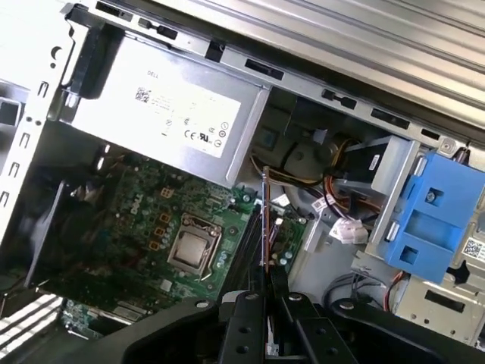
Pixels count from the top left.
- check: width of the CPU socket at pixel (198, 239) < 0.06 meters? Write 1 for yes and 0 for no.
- 1
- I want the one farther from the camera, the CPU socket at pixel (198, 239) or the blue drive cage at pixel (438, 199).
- The CPU socket is further away.
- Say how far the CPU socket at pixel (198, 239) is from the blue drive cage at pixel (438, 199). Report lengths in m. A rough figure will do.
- The distance is about 0.25 meters.
